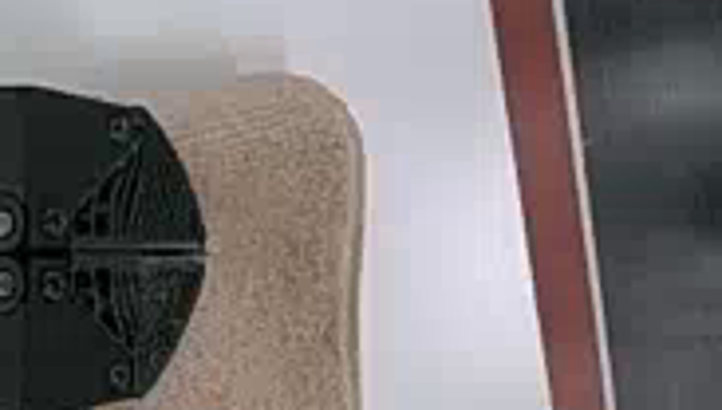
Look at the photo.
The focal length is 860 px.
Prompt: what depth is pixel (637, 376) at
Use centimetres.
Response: roughly 358.0 centimetres

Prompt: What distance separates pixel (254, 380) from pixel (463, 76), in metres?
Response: roughly 0.191 metres

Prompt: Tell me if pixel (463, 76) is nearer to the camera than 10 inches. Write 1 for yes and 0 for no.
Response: 0

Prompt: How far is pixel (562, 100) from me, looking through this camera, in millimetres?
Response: roughly 2953 millimetres

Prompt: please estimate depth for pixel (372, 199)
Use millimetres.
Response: roughly 320 millimetres

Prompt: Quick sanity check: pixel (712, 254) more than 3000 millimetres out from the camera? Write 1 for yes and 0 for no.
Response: 1

